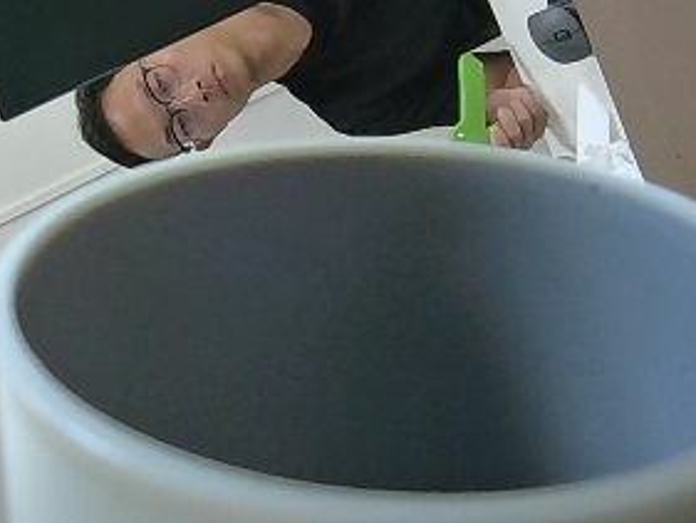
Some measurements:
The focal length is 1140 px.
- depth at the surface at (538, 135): 140.4 cm
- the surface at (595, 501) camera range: 8.5 cm
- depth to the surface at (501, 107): 142.7 cm
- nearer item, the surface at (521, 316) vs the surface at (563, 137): the surface at (521, 316)
